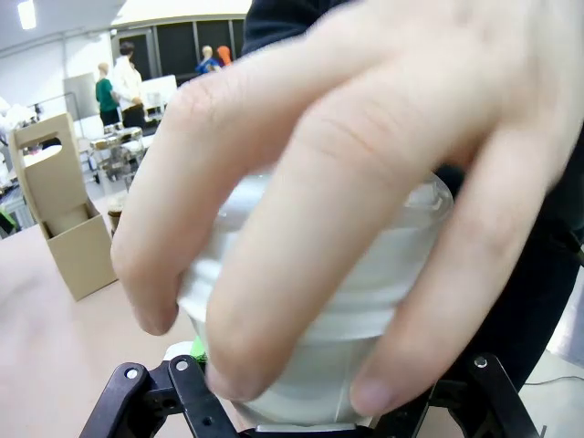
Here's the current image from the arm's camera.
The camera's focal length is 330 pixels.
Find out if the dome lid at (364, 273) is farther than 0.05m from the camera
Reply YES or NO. YES
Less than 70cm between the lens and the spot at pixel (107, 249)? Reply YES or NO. YES
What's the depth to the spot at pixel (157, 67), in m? 4.96m
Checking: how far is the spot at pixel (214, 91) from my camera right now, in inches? 2in
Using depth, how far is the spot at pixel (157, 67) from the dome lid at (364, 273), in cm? 609cm
